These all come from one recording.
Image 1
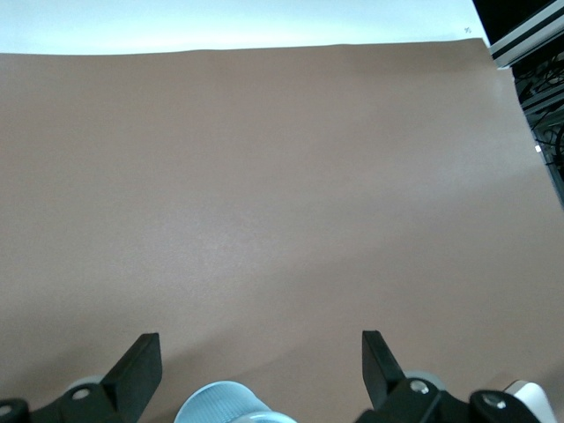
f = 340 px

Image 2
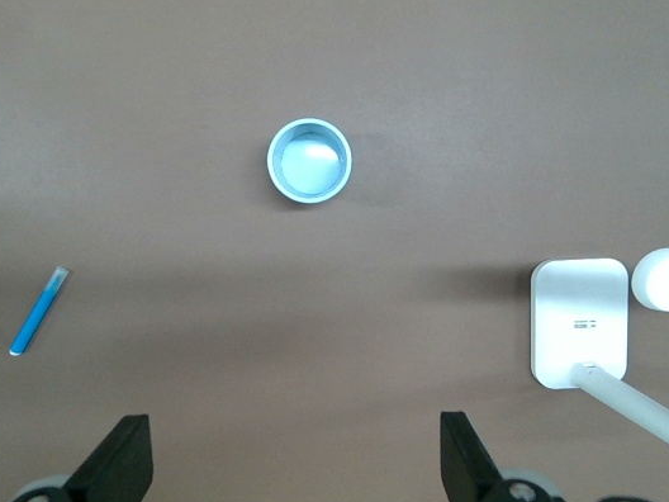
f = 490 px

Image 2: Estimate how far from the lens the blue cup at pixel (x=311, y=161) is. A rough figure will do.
Maybe 61 cm.

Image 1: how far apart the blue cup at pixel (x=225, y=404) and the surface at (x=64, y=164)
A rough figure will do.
Just about 24 cm.

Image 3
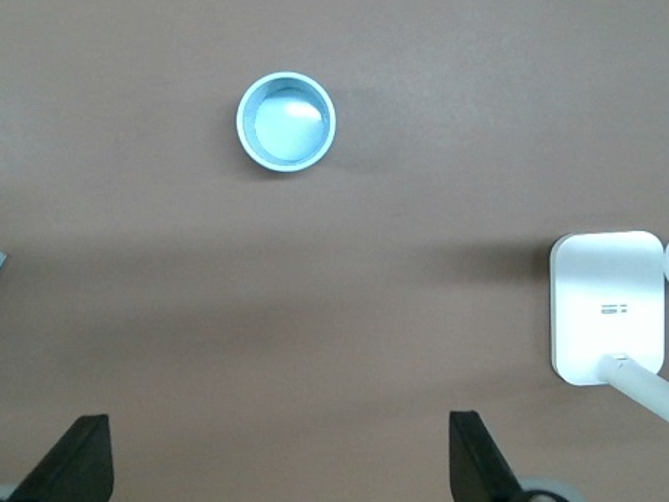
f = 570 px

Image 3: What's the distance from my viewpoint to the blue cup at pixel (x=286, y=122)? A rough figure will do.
The camera is 60 cm from the blue cup at pixel (x=286, y=122).

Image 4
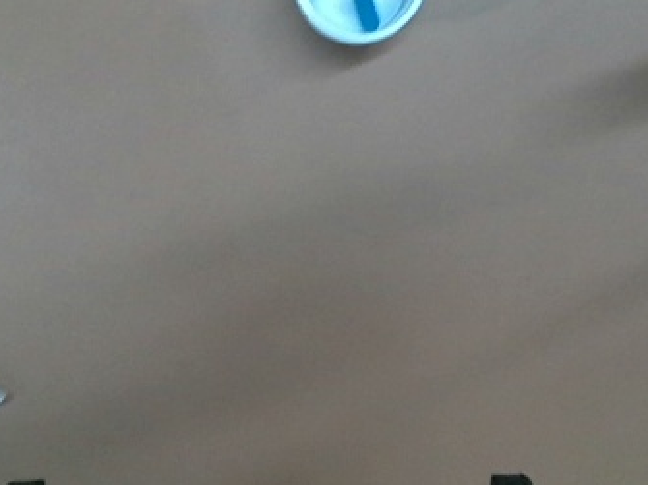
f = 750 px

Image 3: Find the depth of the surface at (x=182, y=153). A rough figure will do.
It's roughly 62 cm from the lens.

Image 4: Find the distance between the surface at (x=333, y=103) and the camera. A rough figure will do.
About 62 cm.

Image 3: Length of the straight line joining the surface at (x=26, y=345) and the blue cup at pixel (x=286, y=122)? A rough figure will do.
Estimated: 39 cm.

